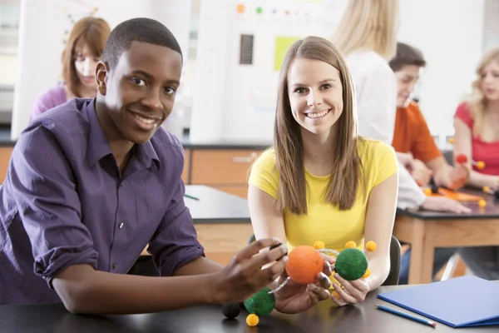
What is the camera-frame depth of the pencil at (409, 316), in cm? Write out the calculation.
Opposite edges: (374, 306), (436, 325)
True size across the view: about 14.4 cm
Apparent size = sqrt((436 - 374)^2 + (325 - 306)^2) = 65 px
Focal length: about 740 px
Depth = focal length * true size / apparent size = 740 * 14.4 / 65 = 163.9 cm
